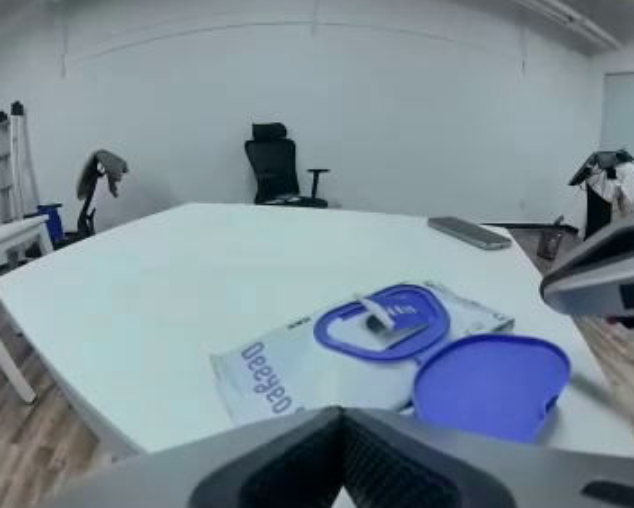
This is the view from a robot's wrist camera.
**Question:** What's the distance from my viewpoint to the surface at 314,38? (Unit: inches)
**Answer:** 90.2 inches

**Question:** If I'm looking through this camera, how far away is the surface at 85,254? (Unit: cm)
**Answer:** 43.4 centimetres

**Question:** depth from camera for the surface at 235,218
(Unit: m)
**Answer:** 0.619 metres

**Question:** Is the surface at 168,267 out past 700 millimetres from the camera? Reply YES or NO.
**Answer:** NO

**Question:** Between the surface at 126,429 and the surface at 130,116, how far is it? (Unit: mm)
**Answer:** 3197 millimetres

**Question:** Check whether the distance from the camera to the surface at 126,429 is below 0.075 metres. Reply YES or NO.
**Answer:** NO

